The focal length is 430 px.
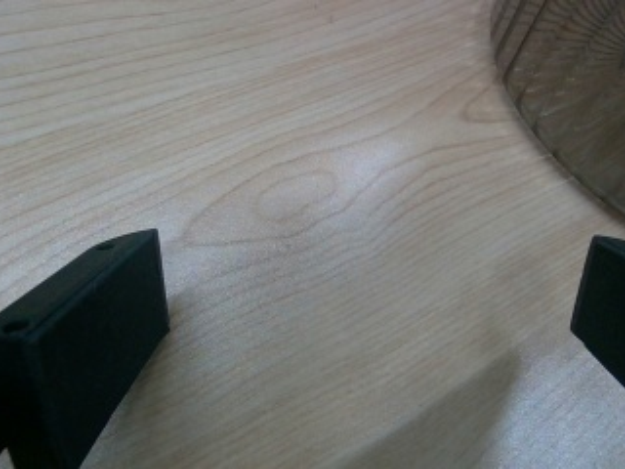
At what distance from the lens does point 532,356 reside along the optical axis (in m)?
0.103

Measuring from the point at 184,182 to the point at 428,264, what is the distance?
69mm

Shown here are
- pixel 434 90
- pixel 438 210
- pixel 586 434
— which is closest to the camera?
pixel 586 434

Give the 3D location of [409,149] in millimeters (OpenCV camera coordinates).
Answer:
(30, -26, 130)

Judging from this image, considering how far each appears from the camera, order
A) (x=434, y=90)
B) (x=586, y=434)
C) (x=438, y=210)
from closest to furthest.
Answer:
(x=586, y=434)
(x=438, y=210)
(x=434, y=90)

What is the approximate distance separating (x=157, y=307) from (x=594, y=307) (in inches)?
3.40

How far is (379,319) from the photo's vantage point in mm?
103

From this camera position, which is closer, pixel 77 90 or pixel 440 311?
pixel 440 311

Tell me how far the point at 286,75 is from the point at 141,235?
0.266 ft

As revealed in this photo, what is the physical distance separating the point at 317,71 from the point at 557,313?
0.104 metres

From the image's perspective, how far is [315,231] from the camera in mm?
113

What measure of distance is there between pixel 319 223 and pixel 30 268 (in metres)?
0.069

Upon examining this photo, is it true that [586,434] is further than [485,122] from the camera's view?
No

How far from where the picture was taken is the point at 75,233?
4.16 inches

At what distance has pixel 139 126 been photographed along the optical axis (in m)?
0.123

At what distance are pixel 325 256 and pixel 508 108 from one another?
89 mm

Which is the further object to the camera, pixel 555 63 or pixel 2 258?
pixel 555 63

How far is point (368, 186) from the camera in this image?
12.2 centimetres

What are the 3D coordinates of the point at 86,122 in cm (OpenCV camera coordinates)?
(-6.3, -3.2, 12.2)

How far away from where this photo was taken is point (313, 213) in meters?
0.115

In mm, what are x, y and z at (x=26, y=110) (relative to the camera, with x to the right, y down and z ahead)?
(-80, -35, 121)

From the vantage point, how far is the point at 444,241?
0.116m

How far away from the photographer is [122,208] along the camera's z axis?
11.0cm
